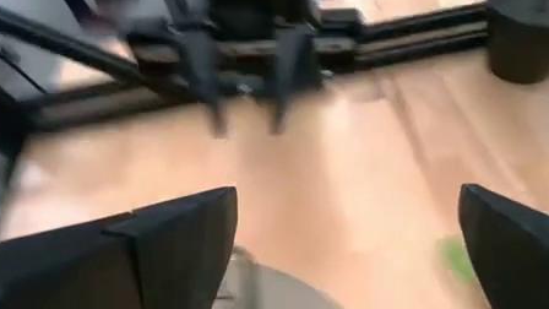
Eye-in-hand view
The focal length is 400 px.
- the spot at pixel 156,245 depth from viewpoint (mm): 71
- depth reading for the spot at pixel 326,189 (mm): 422
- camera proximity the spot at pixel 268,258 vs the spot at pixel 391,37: spot at pixel 268,258
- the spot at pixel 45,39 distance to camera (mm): 460
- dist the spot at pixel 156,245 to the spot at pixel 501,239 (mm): 64
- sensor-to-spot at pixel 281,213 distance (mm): 416
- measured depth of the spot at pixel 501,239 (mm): 74
